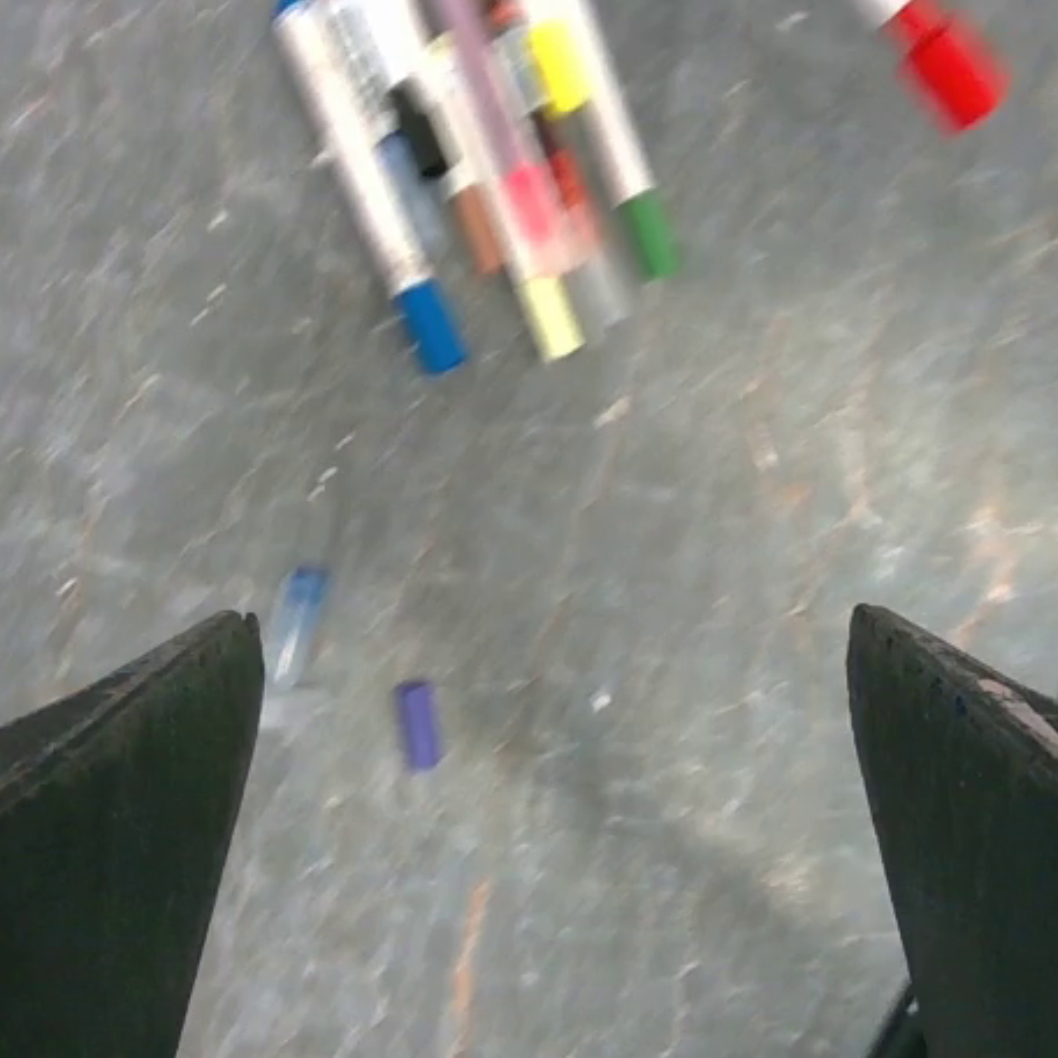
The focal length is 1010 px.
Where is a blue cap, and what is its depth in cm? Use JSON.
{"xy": [421, 302], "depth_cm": 35.5}
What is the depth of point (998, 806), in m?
0.096
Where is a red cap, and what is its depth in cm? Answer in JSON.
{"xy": [954, 73], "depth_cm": 37.9}
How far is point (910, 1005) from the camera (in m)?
0.389
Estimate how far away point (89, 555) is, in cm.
36.2
